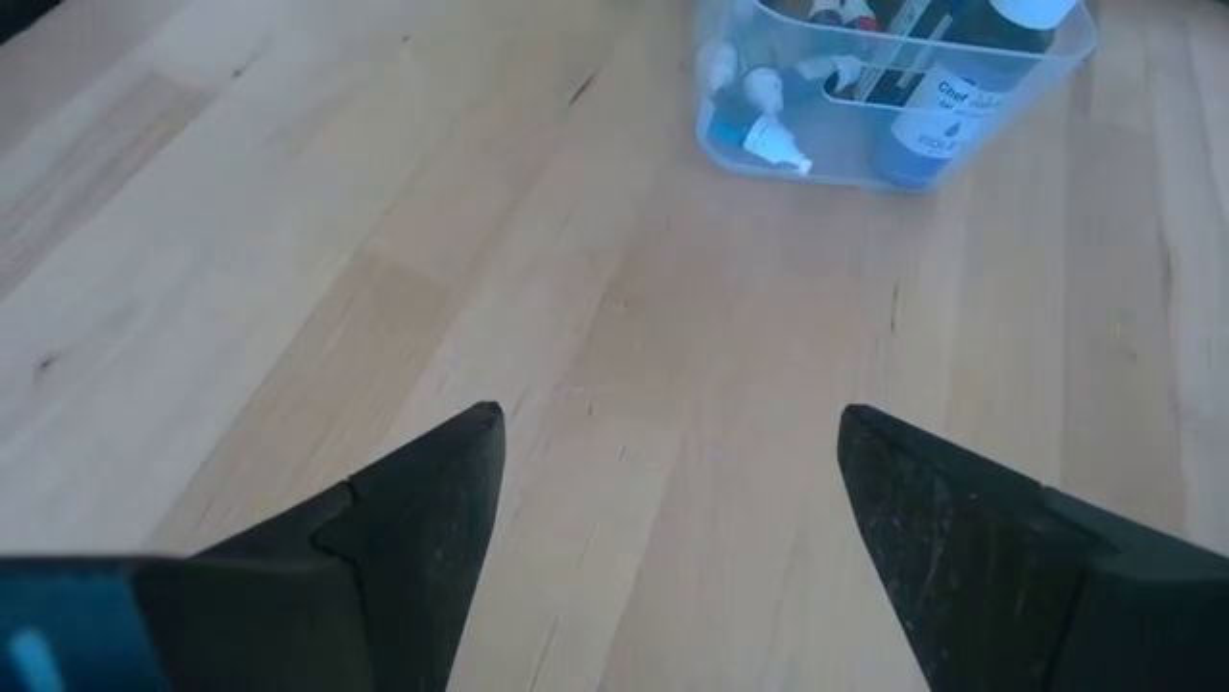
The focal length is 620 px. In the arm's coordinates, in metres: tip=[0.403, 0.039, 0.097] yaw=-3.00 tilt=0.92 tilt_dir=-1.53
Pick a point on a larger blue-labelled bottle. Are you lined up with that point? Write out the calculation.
Larger blue-labelled bottle: pixel (970, 79)
Going straight down, the gripper lands at: (602, 577)
Offset right in the image ≈ 0.129 m
Offset up in the image ≈ 0.167 m
Image right, in the arm's axes = (cos(yaw), sin(yaw)) = (cos(-3.00), sin(-3.00)) = (-0.990, -0.141)
Image up, in the arm's axes = (-sin(yaw), cos(yaw)) = (0.141, -0.990)
Move = offset right × image right + offset up × image up = 0.129 × (-0.990, -0.141) + 0.167 × (0.141, -0.990) = (-0.104, -0.184) m
Target = tip + move = (0.403, 0.039) + (-0.104, -0.184) = (0.299, -0.145) m
Length of the move = √((-0.104)² + (-0.184)²) = 0.211 m
Lined up (within 0.02 m)? 0.211 ≥ 0.02, so no
